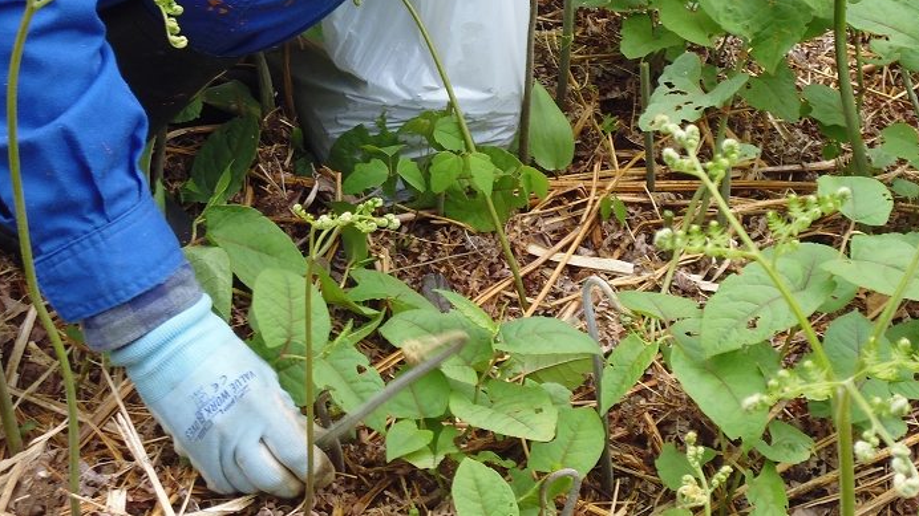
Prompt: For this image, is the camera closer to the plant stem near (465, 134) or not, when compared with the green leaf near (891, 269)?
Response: no

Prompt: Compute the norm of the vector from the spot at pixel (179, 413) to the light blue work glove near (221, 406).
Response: It comes to 34mm.

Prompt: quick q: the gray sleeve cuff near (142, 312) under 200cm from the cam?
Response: yes

